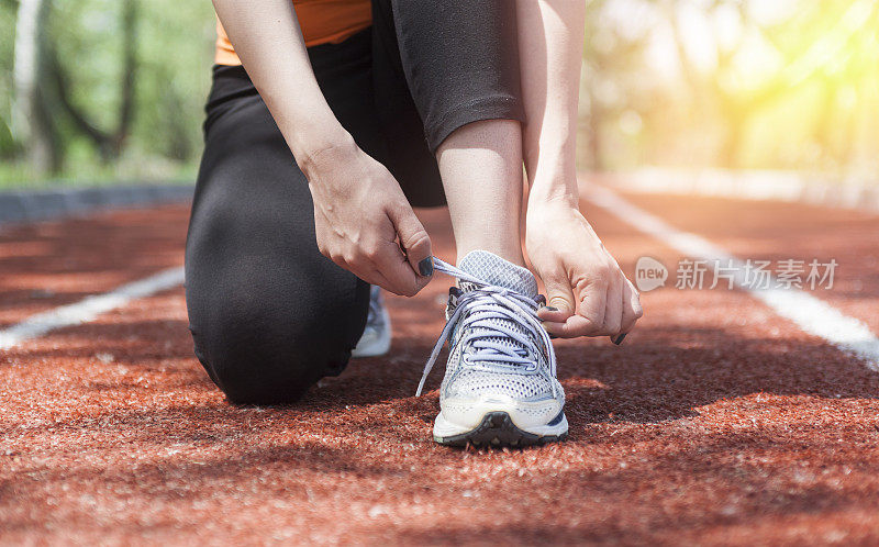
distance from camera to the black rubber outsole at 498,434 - 95 cm
